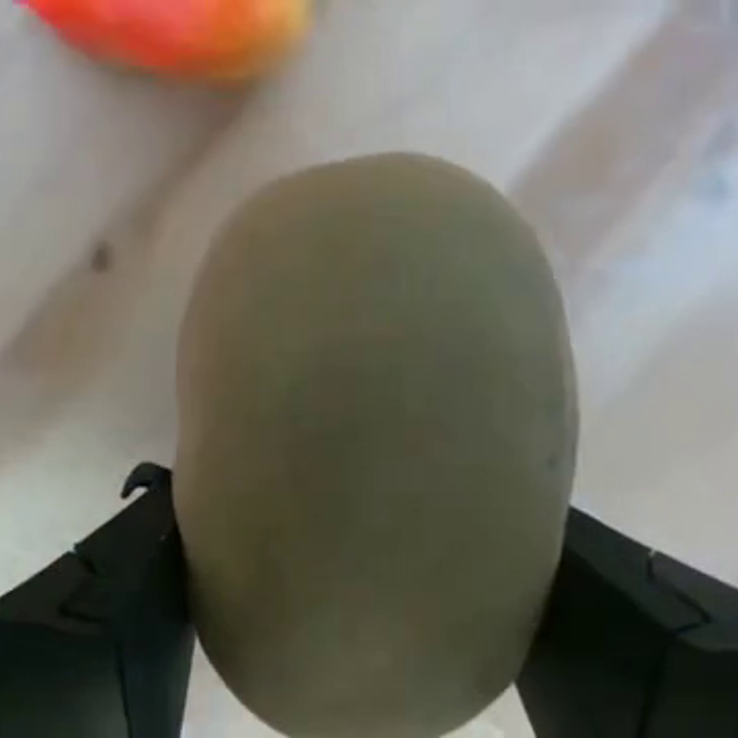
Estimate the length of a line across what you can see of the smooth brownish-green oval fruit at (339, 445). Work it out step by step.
Actual size: about 4.4 cm
Endpoints: (177, 445), (575, 445)
Size in pixels = 575 - 177 = 398 px
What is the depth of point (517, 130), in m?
0.11
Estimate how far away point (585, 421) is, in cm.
13.1
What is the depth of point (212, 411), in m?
0.07
